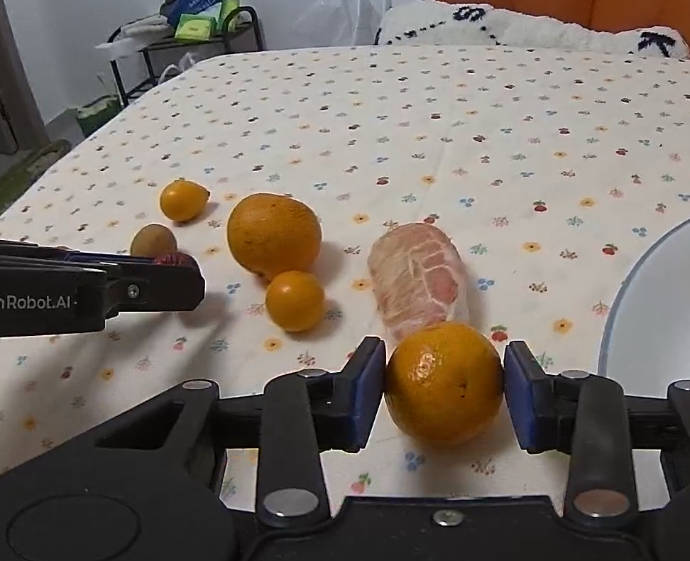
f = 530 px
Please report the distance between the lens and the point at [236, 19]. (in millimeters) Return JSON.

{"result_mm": 1703}

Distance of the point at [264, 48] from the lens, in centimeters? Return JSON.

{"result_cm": 186.9}

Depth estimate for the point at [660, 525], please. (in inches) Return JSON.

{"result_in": 1.9}

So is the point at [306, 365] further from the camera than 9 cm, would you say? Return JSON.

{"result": true}

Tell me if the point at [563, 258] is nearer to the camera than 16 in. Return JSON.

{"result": true}

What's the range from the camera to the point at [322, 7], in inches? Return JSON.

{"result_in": 56.3}

